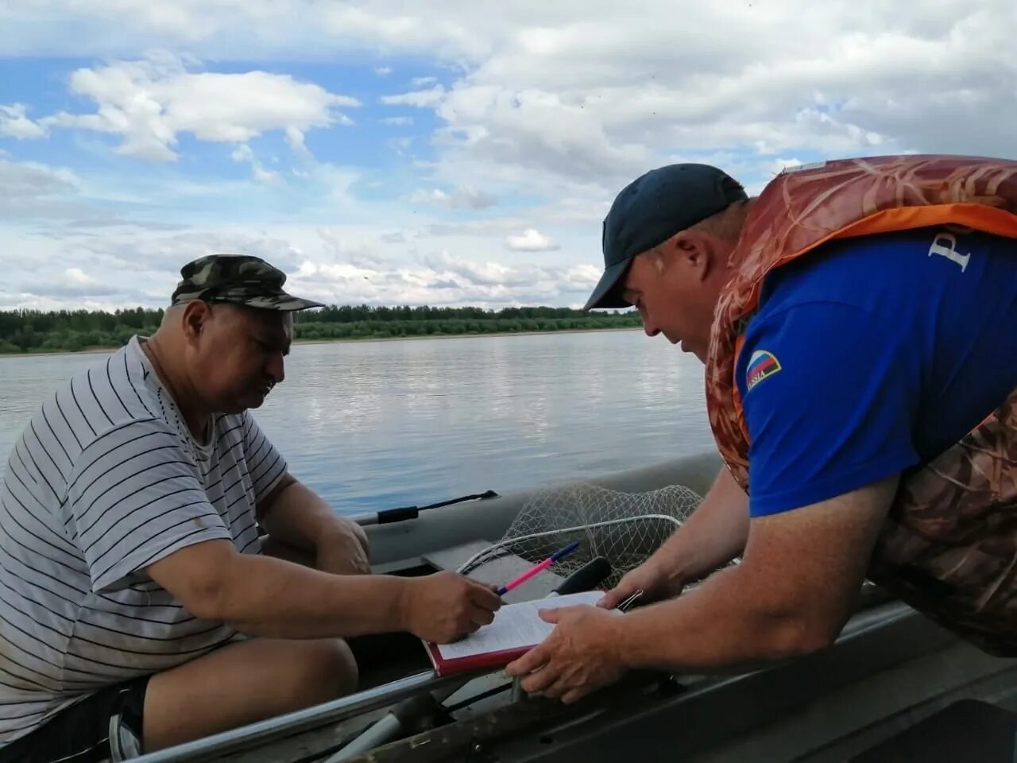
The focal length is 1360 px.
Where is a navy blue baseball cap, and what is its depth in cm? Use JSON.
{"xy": [658, 218], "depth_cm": 169.3}
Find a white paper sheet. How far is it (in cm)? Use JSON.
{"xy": [516, 625], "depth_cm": 186.9}
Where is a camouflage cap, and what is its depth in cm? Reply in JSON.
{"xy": [237, 283], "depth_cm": 195.8}
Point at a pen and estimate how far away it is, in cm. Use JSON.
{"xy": [538, 567], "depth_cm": 206.7}
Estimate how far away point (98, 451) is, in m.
1.809
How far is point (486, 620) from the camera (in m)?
1.862
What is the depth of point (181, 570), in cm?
177.7
